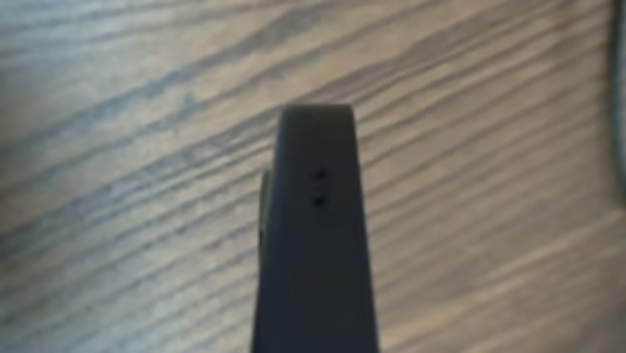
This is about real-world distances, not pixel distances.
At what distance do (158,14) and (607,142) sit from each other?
0.686 feet

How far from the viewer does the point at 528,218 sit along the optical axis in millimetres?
289

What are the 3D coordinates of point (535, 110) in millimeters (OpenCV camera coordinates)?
(86, -26, 274)

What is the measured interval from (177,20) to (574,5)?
0.531 feet

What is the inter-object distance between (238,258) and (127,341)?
0.131 ft

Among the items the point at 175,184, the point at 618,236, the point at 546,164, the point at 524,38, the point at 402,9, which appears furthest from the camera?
the point at 618,236

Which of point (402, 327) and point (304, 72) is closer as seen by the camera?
point (304, 72)

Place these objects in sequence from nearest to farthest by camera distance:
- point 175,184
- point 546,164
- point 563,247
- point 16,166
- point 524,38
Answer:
point 16,166, point 175,184, point 524,38, point 546,164, point 563,247

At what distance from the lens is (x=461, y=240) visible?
0.27 metres

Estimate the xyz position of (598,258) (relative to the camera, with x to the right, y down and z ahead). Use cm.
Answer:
(13.2, 3.8, 32.6)

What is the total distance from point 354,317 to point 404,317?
185mm

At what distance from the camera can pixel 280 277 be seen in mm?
91

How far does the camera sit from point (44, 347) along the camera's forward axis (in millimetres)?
191

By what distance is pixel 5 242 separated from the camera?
179 millimetres

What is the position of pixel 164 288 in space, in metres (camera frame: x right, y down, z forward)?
(-0.043, 0.032, 0.206)

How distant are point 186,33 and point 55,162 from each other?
0.05 metres

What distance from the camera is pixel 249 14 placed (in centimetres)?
19.8

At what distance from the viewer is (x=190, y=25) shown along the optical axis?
19.0cm

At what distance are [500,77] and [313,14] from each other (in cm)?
8.6

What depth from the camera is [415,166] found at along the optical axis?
247mm

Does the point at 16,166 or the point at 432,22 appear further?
the point at 432,22

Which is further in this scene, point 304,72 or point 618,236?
point 618,236

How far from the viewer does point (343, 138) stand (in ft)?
0.39
